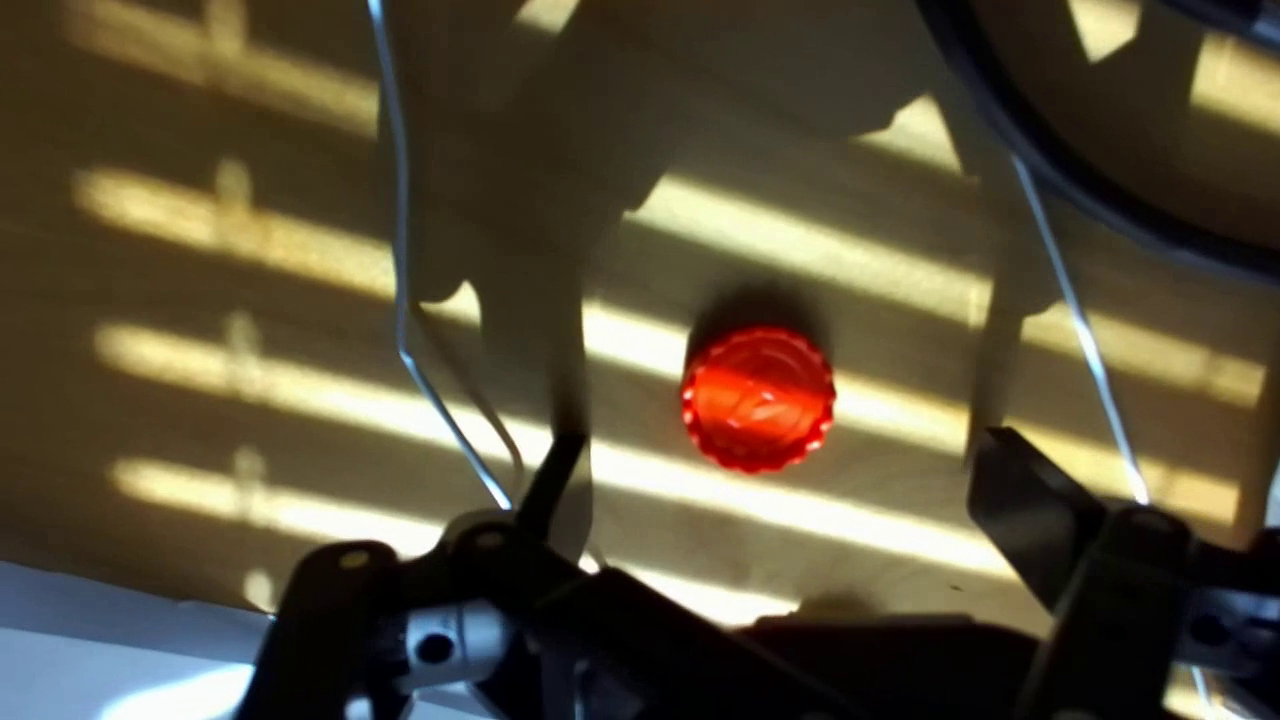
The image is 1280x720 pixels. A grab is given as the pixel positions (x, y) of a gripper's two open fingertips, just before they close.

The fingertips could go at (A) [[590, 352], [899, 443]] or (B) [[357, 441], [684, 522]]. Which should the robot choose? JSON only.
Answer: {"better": "A", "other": "misses"}

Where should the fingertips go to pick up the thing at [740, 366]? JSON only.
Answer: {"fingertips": [[645, 462], [866, 319]]}

